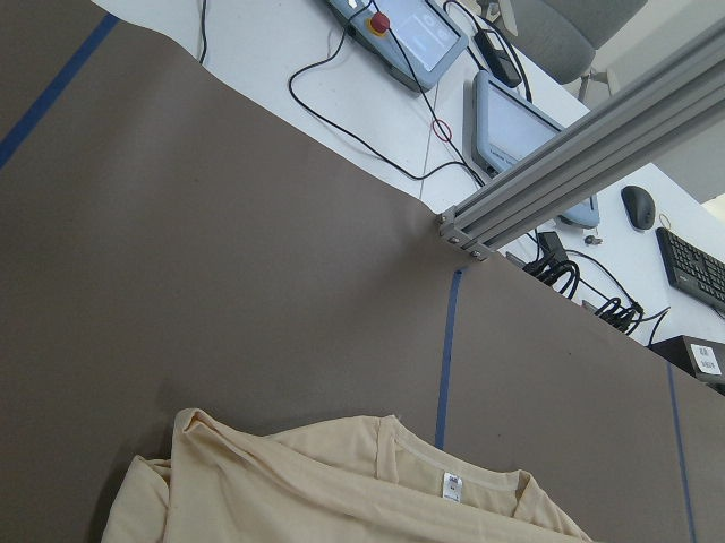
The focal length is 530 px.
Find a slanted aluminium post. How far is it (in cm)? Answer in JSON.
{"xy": [589, 137], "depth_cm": 43.3}
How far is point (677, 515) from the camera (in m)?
0.63
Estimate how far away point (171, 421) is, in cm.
35.0
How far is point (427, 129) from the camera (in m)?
0.84
